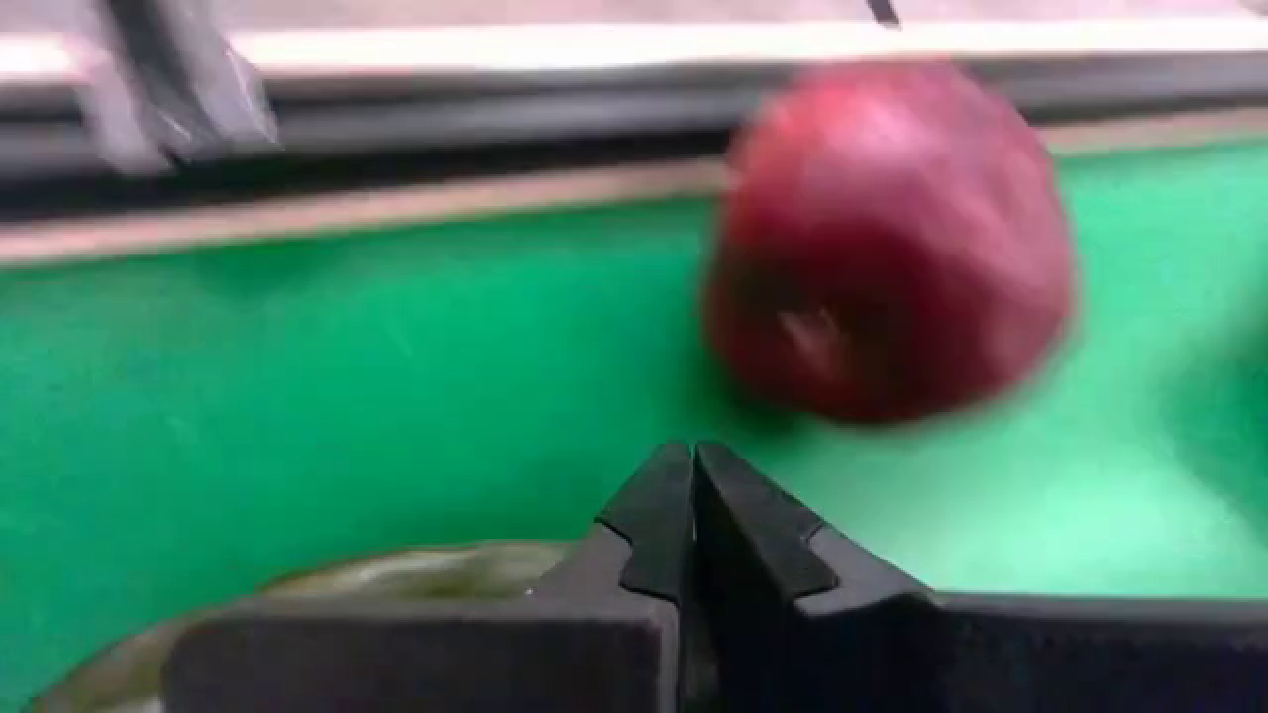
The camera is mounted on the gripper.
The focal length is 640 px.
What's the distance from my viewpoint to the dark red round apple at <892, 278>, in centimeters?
10.5 cm, roughly.
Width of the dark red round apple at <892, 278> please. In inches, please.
Close to 2.5 in.
